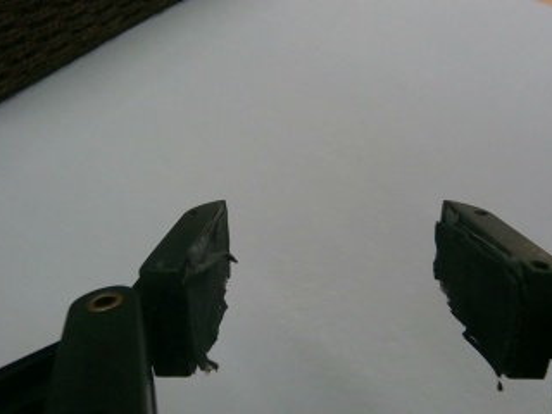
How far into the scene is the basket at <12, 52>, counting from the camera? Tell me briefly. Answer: Maybe 29.7 cm.
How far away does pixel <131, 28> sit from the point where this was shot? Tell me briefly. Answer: Roughly 35.3 cm.
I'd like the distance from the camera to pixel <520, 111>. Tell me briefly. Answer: Close to 25.5 cm.
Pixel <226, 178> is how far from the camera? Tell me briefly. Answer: 24.9 cm.
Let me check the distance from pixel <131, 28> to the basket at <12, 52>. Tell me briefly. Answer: It comes to 9.9 cm.
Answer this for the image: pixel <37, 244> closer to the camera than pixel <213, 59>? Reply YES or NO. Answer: YES
